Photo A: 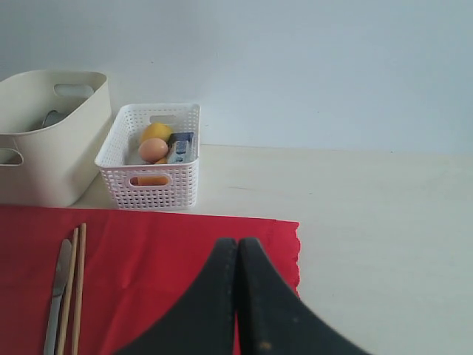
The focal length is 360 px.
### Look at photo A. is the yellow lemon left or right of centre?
left

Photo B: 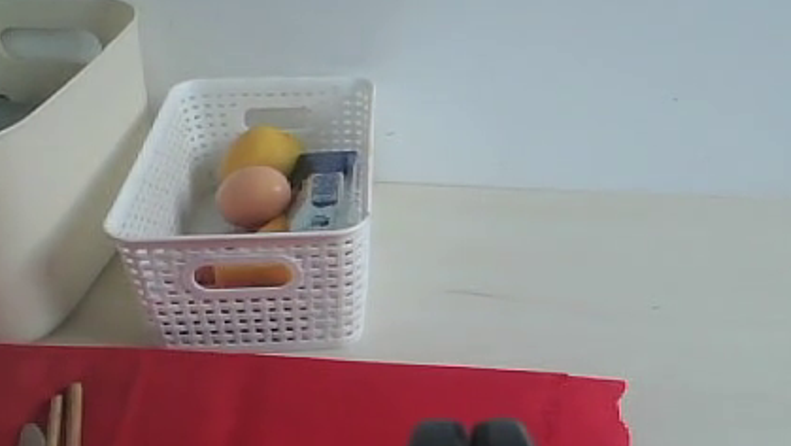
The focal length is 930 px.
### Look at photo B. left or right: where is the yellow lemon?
left

